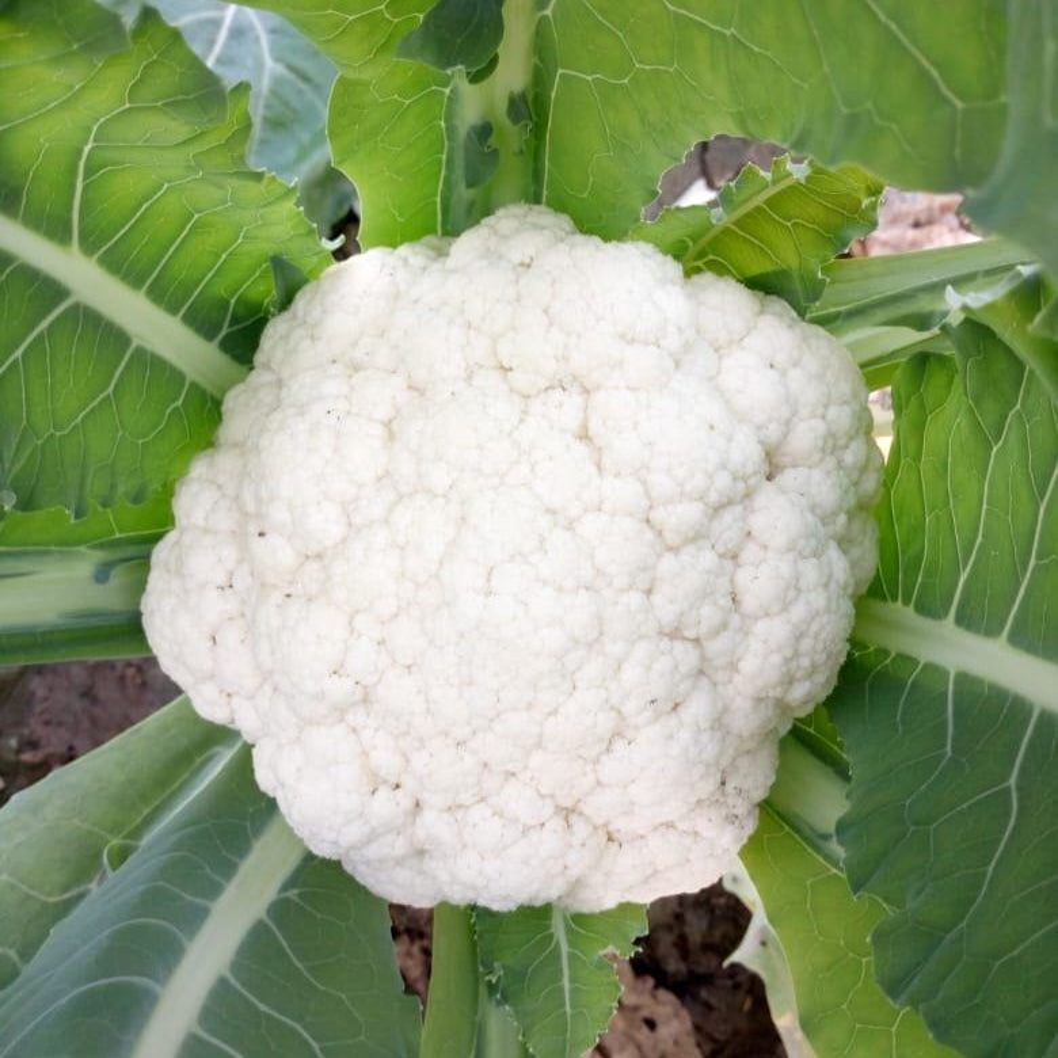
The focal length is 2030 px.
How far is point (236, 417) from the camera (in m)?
0.49
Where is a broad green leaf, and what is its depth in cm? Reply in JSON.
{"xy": [772, 228], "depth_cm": 49.4}
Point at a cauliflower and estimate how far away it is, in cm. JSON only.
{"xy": [524, 564], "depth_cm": 45.0}
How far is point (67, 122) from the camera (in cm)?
43.2
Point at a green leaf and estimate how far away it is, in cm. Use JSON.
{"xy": [821, 952], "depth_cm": 54.3}
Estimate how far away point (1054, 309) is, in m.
0.39
